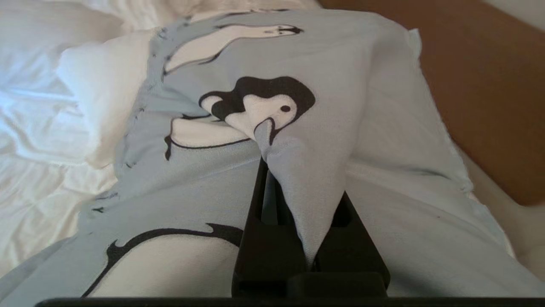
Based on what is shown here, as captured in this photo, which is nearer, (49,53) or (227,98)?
(227,98)

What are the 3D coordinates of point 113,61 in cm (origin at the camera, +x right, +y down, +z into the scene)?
(-47.1, -27.7, 81.1)

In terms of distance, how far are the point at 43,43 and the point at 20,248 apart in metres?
0.663

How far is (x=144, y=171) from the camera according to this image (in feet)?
0.491

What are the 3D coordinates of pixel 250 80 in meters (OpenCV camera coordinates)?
(-0.012, -0.038, 0.143)

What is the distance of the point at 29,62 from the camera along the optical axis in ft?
2.862

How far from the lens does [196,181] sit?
0.436 feet

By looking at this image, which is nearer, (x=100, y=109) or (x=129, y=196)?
(x=129, y=196)

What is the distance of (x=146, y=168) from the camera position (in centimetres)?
15.0

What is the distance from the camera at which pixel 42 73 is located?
2.891 feet

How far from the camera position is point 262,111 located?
0.125m

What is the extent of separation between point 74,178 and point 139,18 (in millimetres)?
740

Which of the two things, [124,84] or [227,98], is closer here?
[227,98]

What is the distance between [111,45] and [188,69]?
84.2cm

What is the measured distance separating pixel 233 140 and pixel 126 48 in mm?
886

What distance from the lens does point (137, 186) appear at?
147 millimetres

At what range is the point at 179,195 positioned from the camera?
129 millimetres

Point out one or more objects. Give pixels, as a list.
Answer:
- penguin pillow [297, 127]
